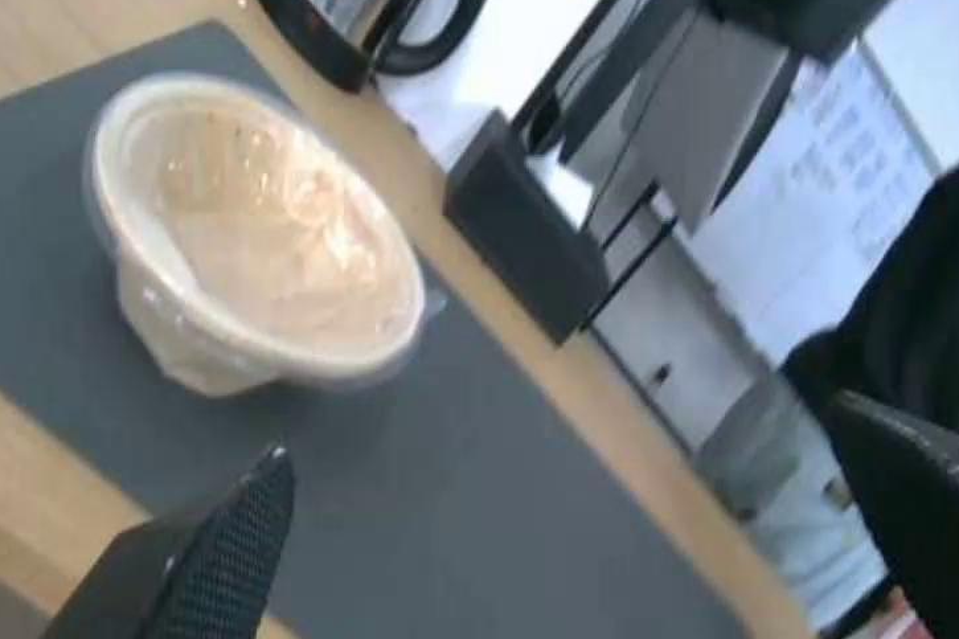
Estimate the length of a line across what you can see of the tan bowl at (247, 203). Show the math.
Physical span ~ 15.5 cm
Endpoints: (215, 78), (294, 381)
Span in the image = sqrt((294 - 215)**2 + (381 - 78)**2) = 313 px
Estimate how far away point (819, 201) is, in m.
2.695
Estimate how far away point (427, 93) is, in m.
0.826
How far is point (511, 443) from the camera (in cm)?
55.2
